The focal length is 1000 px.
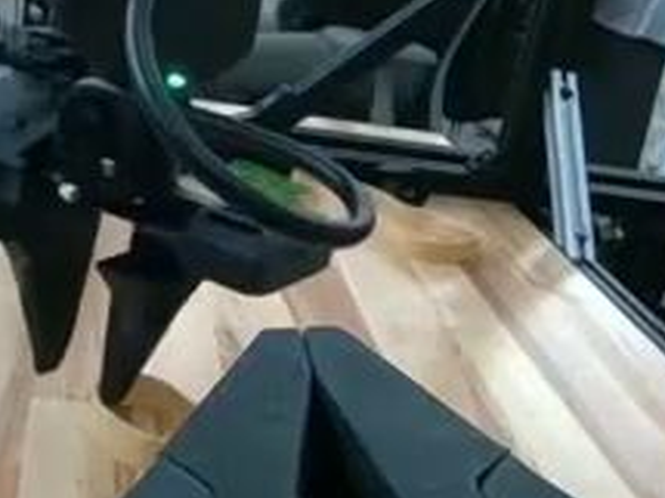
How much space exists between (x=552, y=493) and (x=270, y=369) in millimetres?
31

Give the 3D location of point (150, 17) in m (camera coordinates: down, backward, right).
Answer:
(-0.065, -0.273, -0.051)

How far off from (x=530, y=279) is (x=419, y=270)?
0.08 metres

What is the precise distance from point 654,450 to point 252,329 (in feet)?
0.67

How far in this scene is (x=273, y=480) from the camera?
7.1 cm

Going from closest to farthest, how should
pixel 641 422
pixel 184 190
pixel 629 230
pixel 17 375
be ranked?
pixel 184 190 → pixel 17 375 → pixel 641 422 → pixel 629 230

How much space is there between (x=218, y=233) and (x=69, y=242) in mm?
93

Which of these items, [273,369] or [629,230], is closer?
[273,369]

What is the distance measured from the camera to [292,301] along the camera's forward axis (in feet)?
1.87

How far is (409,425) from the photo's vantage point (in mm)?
82

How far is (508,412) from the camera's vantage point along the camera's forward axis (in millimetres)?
508

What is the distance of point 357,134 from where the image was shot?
0.84 meters

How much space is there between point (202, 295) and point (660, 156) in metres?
3.17

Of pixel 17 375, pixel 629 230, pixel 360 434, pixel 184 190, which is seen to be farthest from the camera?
pixel 629 230

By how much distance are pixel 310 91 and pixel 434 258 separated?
0.559ft

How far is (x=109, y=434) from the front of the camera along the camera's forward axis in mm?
413

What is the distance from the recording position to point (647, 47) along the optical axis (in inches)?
141.87

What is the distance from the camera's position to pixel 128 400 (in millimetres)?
437

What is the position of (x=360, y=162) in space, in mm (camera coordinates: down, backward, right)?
(-68, -787, 19)

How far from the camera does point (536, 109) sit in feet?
2.66

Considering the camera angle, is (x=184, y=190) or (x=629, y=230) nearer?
(x=184, y=190)

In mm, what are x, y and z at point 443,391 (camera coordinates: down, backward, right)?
(71, -514, 54)
